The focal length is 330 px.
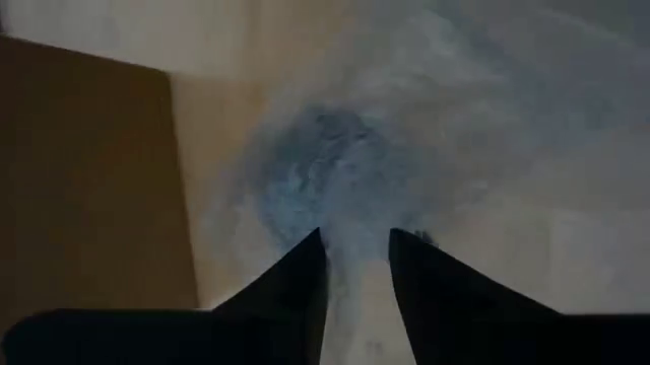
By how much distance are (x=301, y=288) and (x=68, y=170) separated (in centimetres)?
24.1

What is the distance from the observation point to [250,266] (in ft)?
1.041

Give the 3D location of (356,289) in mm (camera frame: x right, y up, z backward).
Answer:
(25, -88, -277)

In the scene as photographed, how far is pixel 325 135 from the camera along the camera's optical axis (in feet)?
0.886

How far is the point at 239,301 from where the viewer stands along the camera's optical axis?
61mm

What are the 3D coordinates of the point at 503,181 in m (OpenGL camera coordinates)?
(0.121, 0.002, -0.225)

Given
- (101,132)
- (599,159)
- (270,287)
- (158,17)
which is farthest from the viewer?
(158,17)

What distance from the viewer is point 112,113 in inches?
10.21

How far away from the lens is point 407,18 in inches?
9.22

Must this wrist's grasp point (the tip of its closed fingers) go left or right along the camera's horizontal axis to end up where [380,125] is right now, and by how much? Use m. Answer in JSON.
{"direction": "right", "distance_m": 0.030}

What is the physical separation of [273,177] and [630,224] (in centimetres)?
25.5

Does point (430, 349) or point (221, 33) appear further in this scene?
point (221, 33)

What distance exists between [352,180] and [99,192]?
0.195 metres

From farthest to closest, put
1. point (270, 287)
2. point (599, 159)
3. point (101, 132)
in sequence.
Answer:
1. point (101, 132)
2. point (599, 159)
3. point (270, 287)

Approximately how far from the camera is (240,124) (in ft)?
0.987

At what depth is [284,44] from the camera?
273mm

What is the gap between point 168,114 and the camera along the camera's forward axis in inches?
12.26

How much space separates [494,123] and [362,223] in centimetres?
12.1

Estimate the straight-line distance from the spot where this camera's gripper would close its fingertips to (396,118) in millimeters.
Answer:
159

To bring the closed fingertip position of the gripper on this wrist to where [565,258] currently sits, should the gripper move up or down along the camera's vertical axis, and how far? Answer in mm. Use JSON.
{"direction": "down", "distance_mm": 29}

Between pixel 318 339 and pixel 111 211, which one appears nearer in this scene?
pixel 318 339

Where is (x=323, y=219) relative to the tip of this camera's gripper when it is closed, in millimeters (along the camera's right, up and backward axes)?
(-14, -10, -171)

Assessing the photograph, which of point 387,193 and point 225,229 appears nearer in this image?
point 387,193

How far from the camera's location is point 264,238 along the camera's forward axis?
12.07 inches

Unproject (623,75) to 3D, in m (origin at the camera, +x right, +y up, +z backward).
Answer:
(0.175, 0.065, -0.193)

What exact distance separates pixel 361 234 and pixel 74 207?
0.695 feet

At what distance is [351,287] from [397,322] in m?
0.046
